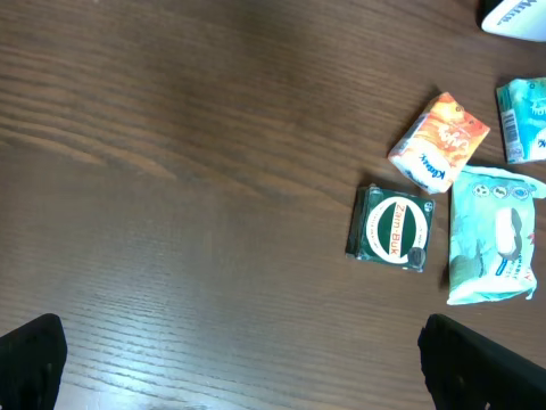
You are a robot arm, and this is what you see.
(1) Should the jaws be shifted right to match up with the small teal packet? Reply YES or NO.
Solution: YES.
